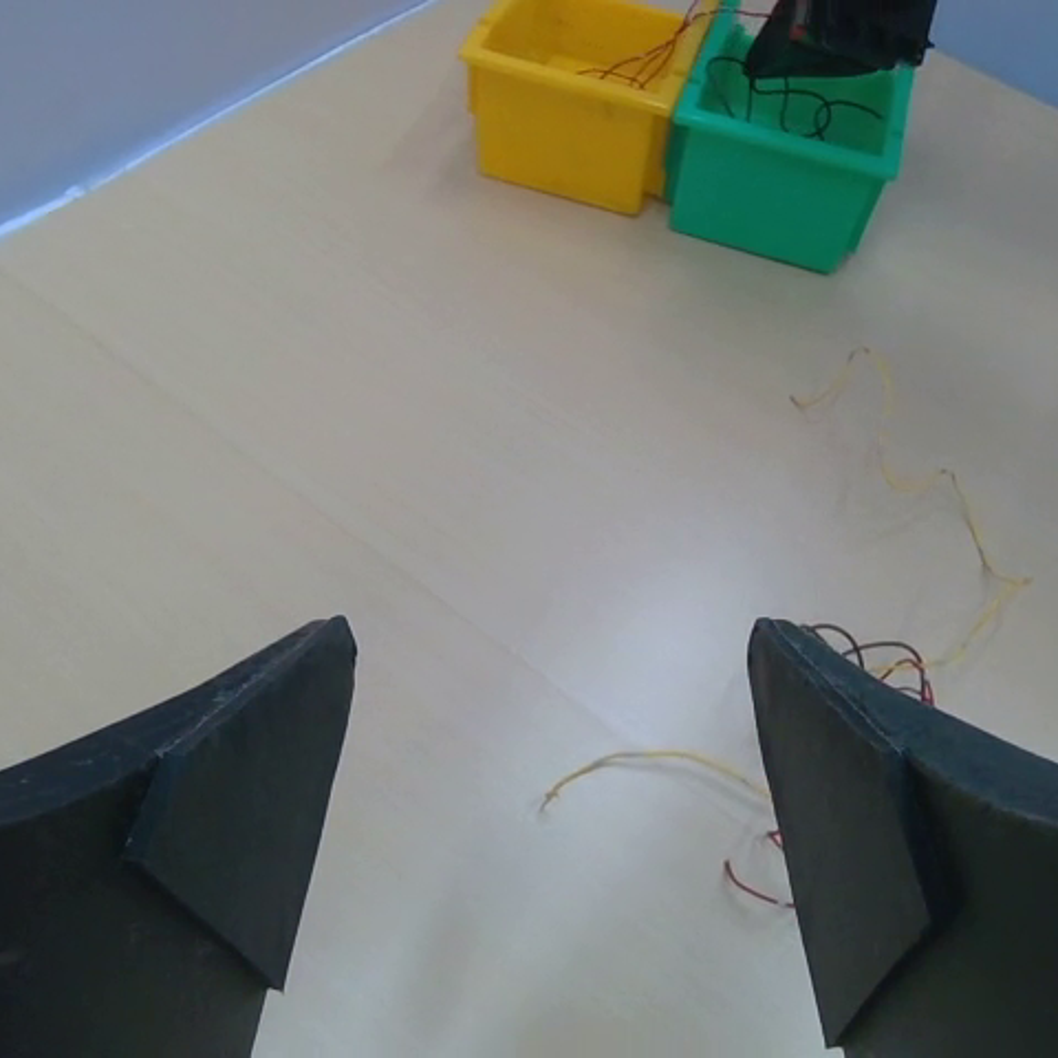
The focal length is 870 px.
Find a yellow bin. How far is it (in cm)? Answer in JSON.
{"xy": [574, 78], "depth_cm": 45.1}
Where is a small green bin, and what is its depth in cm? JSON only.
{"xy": [765, 188], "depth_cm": 47.0}
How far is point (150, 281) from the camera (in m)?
0.451
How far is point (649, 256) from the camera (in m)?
0.502
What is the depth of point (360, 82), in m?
0.561
